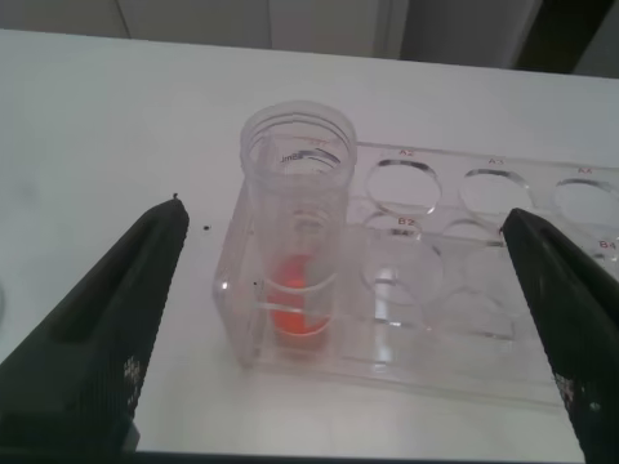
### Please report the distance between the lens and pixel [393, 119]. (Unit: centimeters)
Around 28.0 cm.

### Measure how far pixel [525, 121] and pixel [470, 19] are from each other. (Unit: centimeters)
Around 72.4 cm.

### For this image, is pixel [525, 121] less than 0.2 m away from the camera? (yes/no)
No.

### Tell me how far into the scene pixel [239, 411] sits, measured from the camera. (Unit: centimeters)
Around 18.0 cm.

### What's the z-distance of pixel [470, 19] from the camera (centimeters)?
Around 87.7 cm.

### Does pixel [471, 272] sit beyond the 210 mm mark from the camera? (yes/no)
No.

